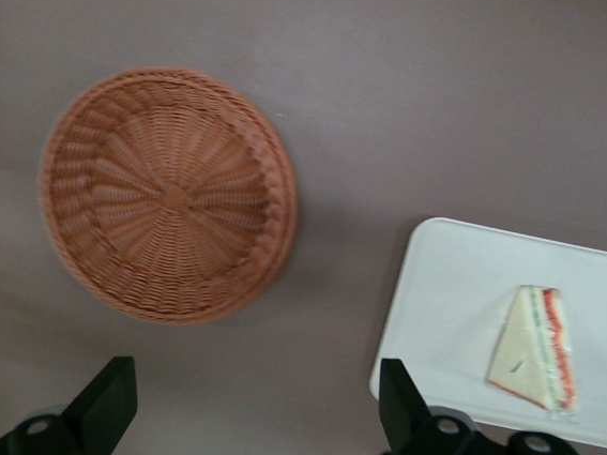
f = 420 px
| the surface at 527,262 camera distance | 52.6 cm |
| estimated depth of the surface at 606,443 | 58.4 cm |
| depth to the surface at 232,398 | 57.9 cm |
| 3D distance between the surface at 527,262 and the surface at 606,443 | 29.5 cm |
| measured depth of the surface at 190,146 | 48.5 cm |
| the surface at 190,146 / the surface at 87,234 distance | 17.1 cm |
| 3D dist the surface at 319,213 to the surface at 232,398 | 29.1 cm |
